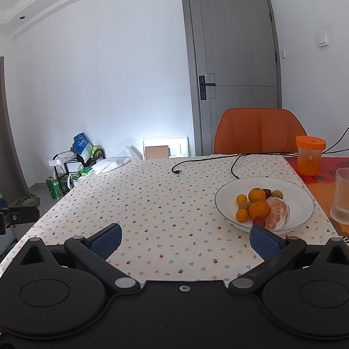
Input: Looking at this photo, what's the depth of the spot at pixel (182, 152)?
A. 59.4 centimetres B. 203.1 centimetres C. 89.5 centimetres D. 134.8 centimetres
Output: B. 203.1 centimetres
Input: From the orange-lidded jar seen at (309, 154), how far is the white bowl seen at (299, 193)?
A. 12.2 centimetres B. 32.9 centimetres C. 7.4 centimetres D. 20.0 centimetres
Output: D. 20.0 centimetres
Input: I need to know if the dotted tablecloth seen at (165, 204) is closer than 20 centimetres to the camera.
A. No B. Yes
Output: A. No
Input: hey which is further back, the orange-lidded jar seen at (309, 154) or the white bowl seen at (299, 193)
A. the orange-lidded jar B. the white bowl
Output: A. the orange-lidded jar
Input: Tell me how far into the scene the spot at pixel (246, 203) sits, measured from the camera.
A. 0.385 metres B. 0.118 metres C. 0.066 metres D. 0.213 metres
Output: A. 0.385 metres
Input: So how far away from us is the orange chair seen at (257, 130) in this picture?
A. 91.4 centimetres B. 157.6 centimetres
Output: A. 91.4 centimetres
